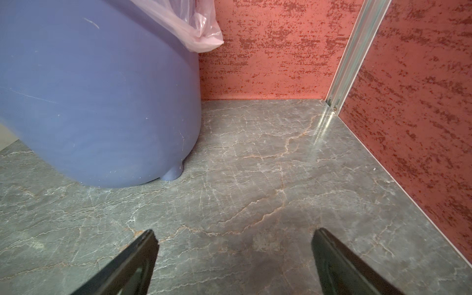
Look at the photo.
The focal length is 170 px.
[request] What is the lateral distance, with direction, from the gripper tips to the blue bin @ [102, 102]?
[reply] 4.2 in left
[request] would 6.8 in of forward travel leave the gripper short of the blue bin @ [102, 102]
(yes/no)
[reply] no
